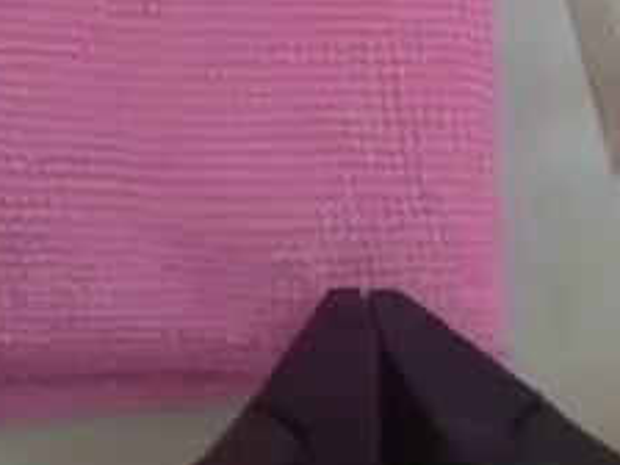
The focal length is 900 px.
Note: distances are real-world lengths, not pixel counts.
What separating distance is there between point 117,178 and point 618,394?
0.082 metres

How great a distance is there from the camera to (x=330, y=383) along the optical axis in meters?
0.080

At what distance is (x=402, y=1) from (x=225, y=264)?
0.140ft

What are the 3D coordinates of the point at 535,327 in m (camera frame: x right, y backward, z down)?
(0.033, -0.137, 0.014)

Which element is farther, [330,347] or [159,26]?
[159,26]

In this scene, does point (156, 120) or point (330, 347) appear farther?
point (156, 120)

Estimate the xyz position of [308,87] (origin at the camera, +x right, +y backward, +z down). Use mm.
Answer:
(0, -118, -19)

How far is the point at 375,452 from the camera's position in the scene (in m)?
0.070

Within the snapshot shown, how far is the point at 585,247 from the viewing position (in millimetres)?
139

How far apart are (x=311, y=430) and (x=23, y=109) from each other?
62 millimetres

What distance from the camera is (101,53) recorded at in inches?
4.49

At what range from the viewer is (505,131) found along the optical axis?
5.34 inches

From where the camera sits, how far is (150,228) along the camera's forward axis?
11.3cm

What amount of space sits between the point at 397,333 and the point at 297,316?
0.091ft

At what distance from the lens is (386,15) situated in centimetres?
12.0

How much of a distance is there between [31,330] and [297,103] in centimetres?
4.4

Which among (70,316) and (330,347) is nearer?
(330,347)

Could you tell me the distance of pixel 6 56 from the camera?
0.111 m

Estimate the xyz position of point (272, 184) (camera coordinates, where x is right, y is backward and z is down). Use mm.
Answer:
(-5, -116, -6)

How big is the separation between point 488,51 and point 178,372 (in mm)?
60

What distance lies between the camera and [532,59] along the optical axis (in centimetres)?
13.7
